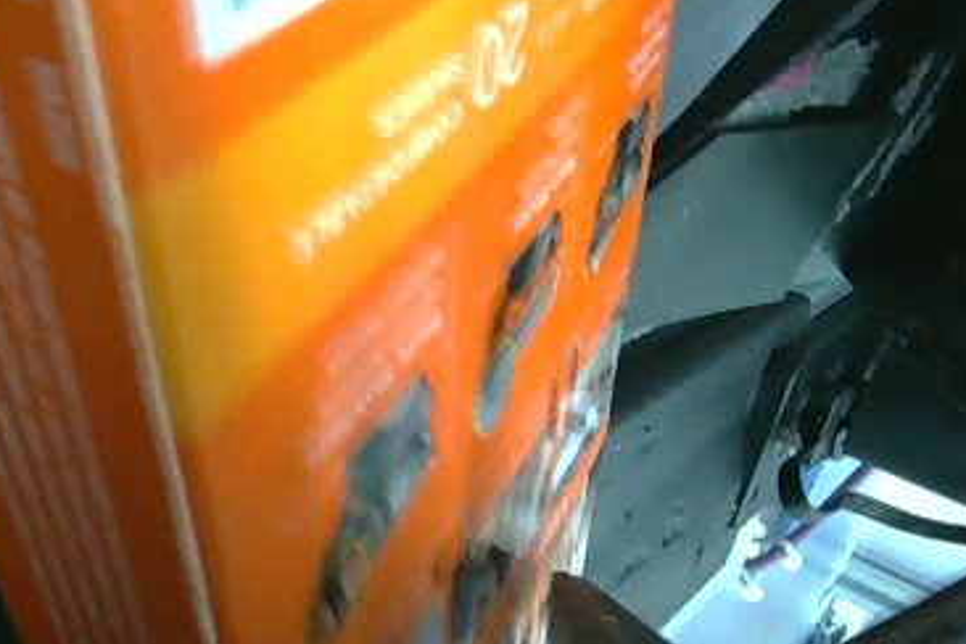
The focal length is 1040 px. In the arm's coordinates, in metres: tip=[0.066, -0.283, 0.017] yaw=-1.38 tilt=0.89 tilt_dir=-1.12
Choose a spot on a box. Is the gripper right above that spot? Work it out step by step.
Box: at (230, 151)
Spot straight below the gripper: (348, 608)
Error right in the picture ≈ -0.041 m
Error up in the picture ≈ 0.086 m
Picture right, in the arm's axes = (cos(yaw), sin(yaw)) = (cos(-1.38), sin(-1.38)) = (0.190, -0.982)
Picture up, in the arm's axes = (-sin(yaw), cos(yaw)) = (0.982, 0.190)
Move = error right * picture right + error up * picture up = -0.041 * (0.190, -0.982) + 0.086 * (0.982, 0.190) = (0.077, 0.057) m
New position = tip + move = (0.066, -0.283) + (0.077, 0.057) = (0.143, -0.226) m
Distance to move = sqrt(0.077^2 + 0.057^2) = 0.096 m
Lined up (within 0.02 m)? 0.096 >= 0.02, so no
